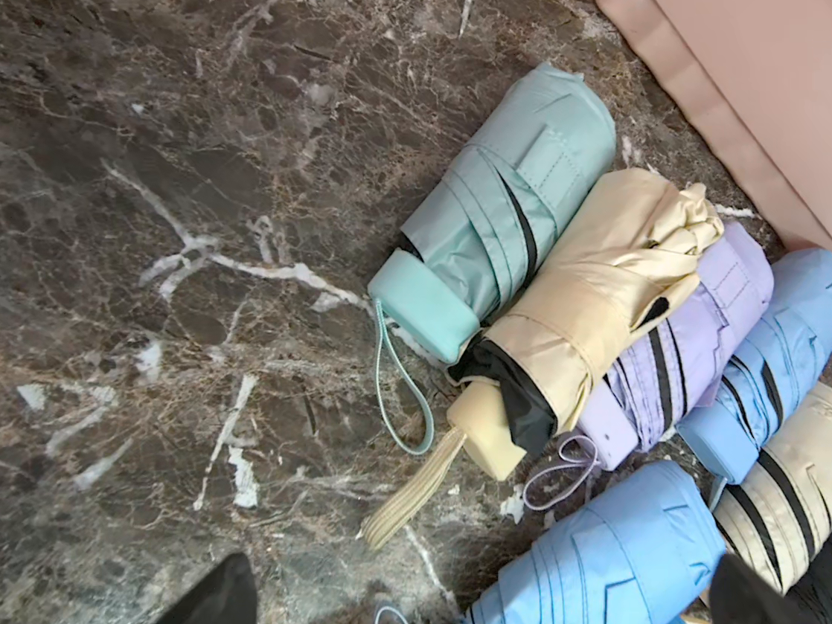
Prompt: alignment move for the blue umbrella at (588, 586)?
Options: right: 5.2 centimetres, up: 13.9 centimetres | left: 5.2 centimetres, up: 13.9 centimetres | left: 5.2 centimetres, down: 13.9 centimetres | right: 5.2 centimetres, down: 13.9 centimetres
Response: right: 5.2 centimetres, down: 13.9 centimetres

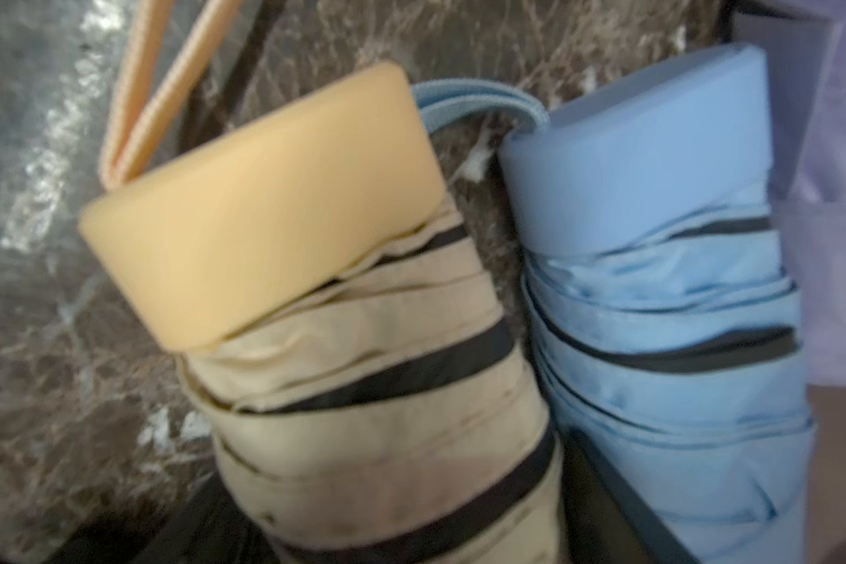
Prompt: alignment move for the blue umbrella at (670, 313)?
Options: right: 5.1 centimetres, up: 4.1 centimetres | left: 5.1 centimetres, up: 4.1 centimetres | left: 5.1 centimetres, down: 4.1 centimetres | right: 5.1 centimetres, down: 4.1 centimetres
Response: right: 5.1 centimetres, up: 4.1 centimetres

